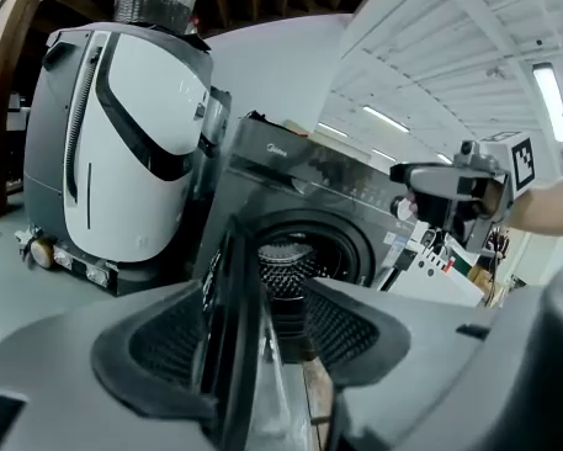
[request] Do you see a white machine anywhere?
[reply] Yes.
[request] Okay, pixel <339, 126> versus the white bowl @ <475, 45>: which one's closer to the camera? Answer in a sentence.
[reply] I can't answer that: there isn't a white bowl in the photo.
